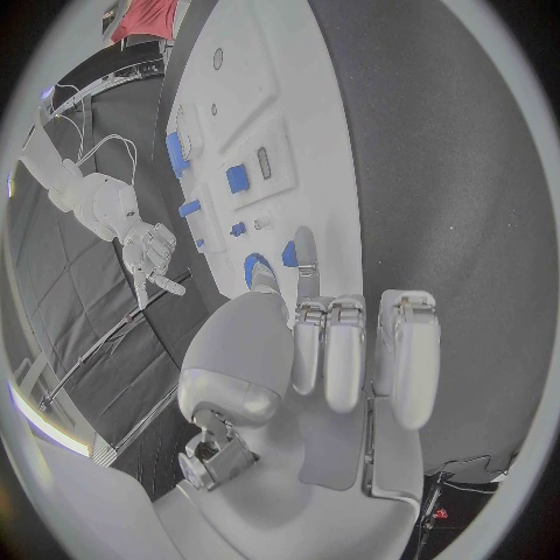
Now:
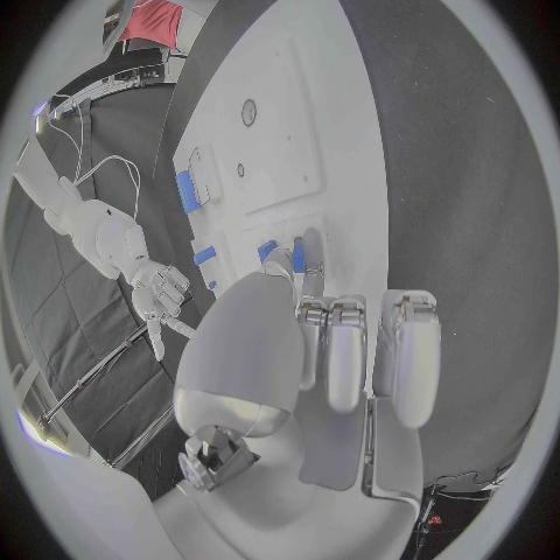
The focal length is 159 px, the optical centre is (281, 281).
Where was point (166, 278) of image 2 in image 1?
[154, 235]
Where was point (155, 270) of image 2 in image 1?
[146, 229]
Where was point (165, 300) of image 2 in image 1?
[152, 255]
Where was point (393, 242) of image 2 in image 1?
[353, 125]
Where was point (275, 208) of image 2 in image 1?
[243, 134]
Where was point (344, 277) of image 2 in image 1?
[309, 180]
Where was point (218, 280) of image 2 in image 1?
[206, 238]
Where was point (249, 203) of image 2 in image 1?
[221, 138]
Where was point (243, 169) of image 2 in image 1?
[216, 108]
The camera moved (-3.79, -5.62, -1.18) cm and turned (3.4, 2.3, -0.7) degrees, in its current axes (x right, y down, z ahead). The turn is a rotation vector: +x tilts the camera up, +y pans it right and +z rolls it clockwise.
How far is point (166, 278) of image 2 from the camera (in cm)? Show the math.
Match in image 1: (154, 235)
Lens distortion: too large to triangulate
Depth ~ 25.4 cm
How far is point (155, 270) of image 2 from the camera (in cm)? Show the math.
Match in image 1: (146, 229)
Lens distortion: too large to triangulate
Depth ~ 25.2 cm
